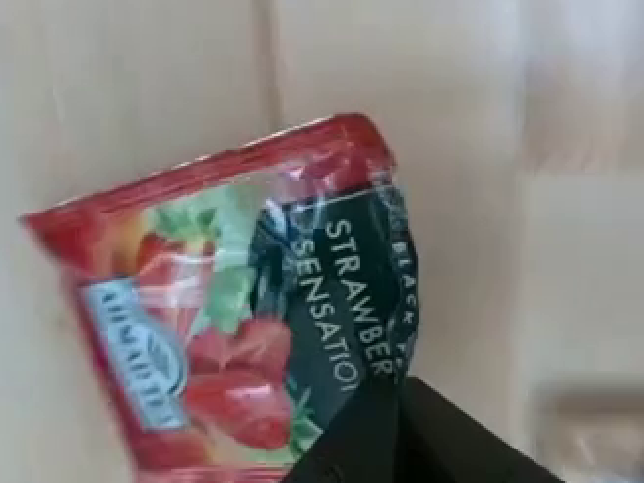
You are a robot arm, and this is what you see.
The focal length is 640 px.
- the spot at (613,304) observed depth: 123 millimeters
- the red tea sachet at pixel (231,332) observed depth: 114 millimeters
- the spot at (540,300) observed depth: 125 millimeters
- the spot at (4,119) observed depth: 128 millimeters
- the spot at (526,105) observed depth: 117 millimeters
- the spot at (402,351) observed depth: 109 millimeters
